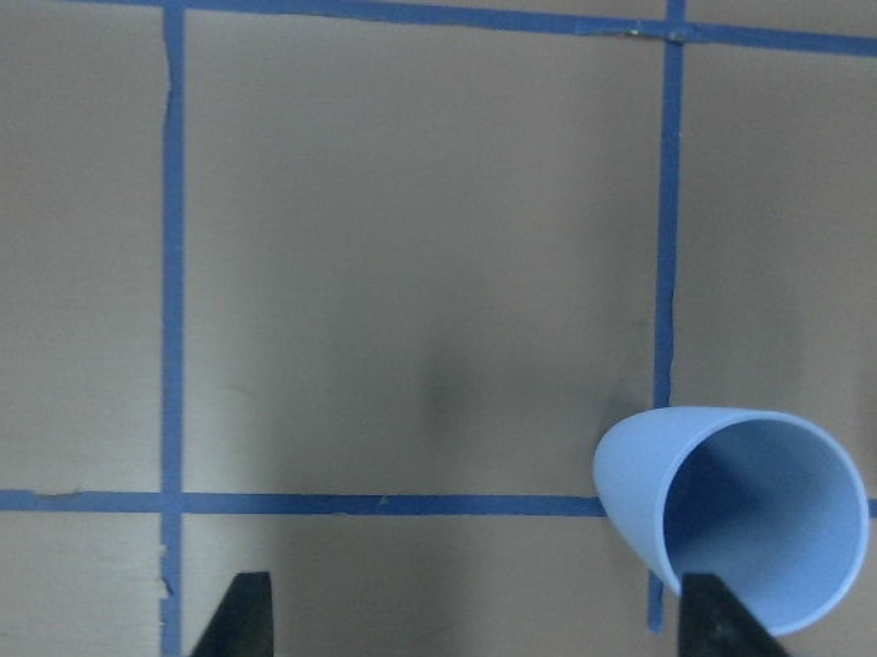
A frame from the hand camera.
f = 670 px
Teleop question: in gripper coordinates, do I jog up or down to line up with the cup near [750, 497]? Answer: Move the gripper down.
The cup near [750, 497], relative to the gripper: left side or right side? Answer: Right, that's it.
